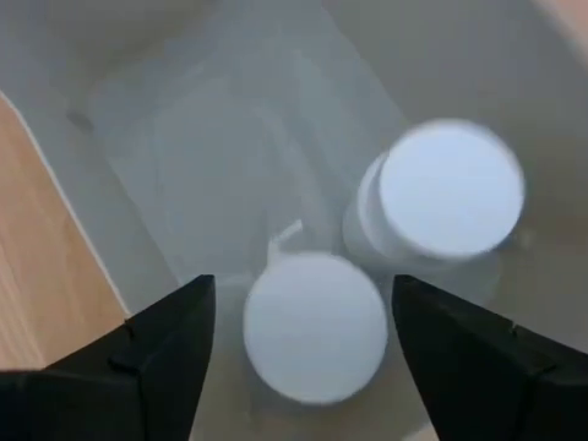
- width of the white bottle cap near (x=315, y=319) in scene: 1.3 inches
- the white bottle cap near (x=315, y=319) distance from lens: 3.7 inches
